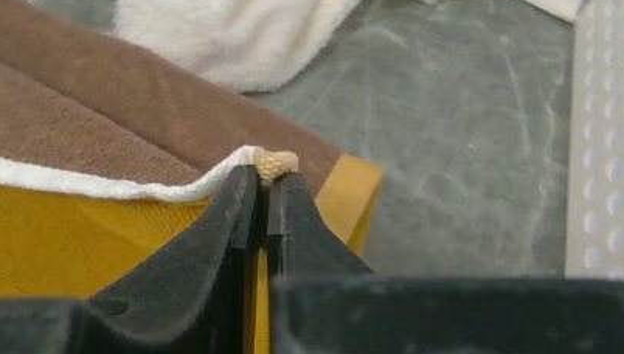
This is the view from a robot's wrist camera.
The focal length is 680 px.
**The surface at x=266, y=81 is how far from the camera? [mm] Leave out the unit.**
267

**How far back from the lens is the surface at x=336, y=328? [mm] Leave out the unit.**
34

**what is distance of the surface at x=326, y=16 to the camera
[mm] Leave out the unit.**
273

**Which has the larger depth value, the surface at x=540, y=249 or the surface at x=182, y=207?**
surface at x=540, y=249

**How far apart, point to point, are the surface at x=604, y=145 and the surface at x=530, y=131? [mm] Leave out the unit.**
42

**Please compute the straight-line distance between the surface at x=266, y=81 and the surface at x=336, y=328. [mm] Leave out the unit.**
238

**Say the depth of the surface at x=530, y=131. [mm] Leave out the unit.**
302

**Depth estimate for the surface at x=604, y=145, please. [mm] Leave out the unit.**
265

